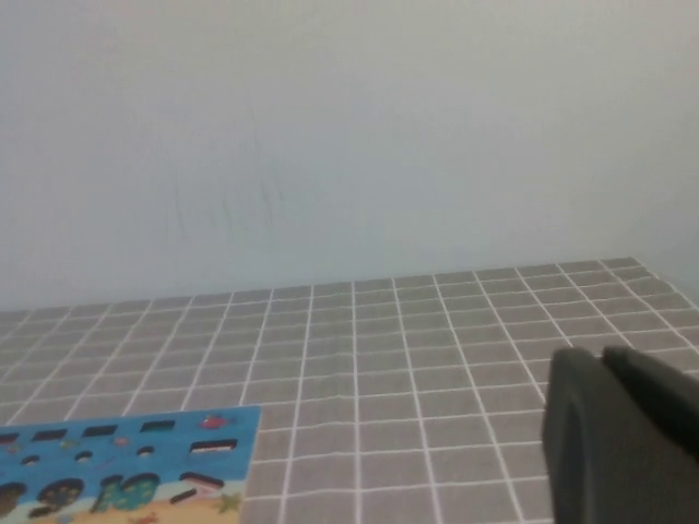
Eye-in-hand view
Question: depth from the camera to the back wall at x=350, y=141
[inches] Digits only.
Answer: 28.4

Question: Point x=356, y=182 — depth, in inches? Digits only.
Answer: 29.2

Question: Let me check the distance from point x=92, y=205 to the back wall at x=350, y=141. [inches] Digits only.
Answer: 12.0

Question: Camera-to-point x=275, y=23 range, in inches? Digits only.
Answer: 26.6

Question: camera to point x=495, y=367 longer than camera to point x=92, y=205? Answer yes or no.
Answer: no

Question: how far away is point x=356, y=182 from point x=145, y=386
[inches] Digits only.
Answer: 12.4

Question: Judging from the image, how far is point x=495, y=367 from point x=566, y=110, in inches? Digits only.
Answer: 12.2

